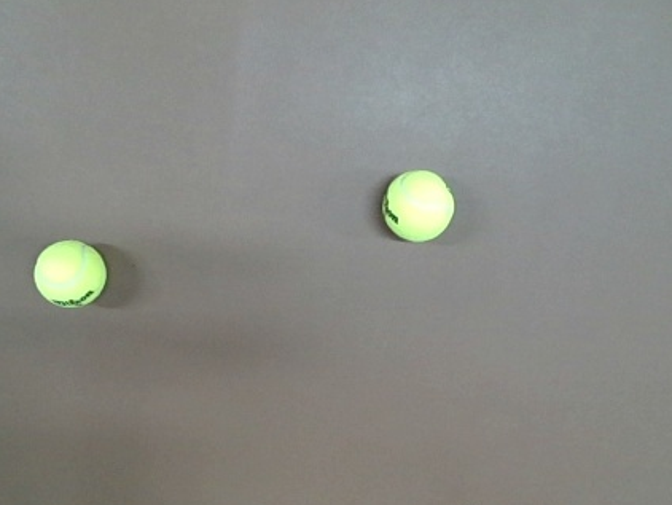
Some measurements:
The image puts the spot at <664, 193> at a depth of 64 cm.
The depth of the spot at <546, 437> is 69 cm.
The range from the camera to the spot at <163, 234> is 64 cm.
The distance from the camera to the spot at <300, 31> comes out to 61 cm.
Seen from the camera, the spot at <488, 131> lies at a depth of 63 cm.
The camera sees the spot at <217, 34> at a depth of 61 cm.
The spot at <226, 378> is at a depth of 67 cm.
